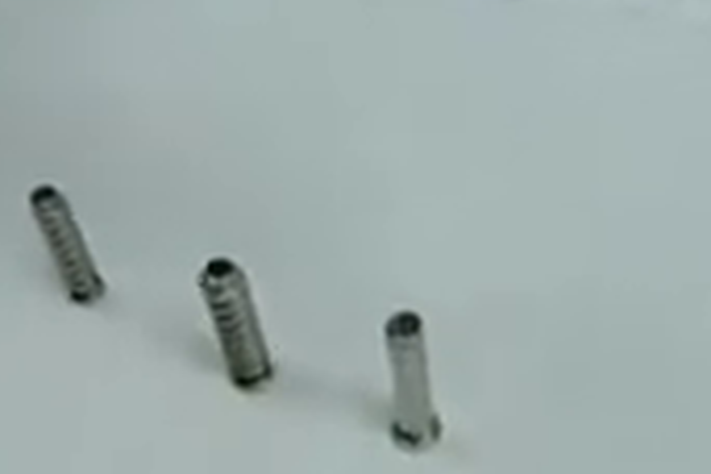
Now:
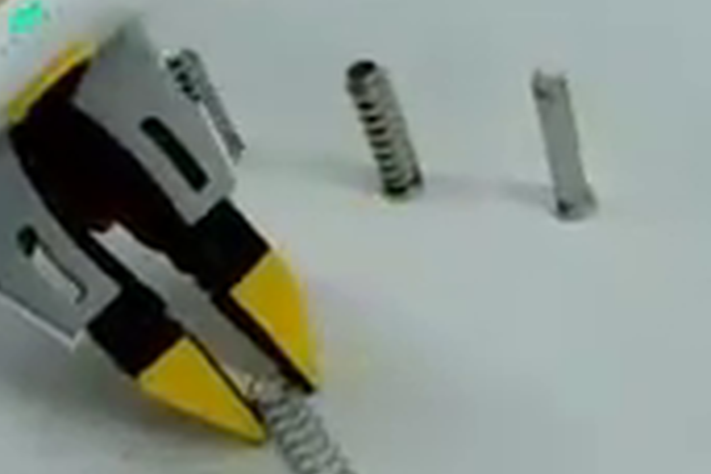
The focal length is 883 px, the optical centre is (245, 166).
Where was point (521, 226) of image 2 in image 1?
[363, 448]
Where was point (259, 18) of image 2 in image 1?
[153, 136]
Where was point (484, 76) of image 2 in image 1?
[361, 260]
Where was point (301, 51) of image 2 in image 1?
[185, 188]
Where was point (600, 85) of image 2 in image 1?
[478, 294]
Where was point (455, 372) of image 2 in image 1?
out of view
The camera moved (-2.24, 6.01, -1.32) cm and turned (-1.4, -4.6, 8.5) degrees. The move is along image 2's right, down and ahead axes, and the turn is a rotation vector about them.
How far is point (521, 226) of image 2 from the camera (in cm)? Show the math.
Match in image 1: (363, 448)
Lens distortion: too large to triangulate
Depth ≈ 30.5 cm
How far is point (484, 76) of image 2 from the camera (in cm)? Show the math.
Match in image 1: (361, 260)
Lens distortion: too large to triangulate
Depth ≈ 37.6 cm
